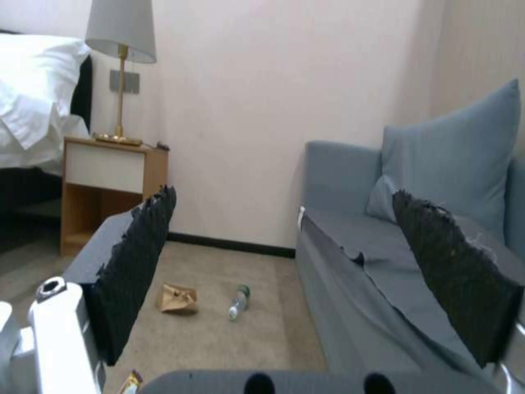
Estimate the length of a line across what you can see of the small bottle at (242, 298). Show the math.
Real size ~ 14.3 cm
Edge pixels: (232, 320), (248, 286)
Apparent size = sqrt((248 - 232)**2 + (320 - 286)**2) = 38 px
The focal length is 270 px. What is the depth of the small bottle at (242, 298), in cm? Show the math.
Distance from the camera = focal length * real size / apparent size = 270 * 14.3 / 38 = 101.6 cm
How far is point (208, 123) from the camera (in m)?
1.641
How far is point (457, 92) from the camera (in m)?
1.436
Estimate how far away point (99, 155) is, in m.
1.230
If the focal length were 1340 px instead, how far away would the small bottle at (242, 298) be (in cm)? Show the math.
Distance from the camera = focal length * real size / apparent size = 1340 * 14.3 / 38 = 504.3 cm
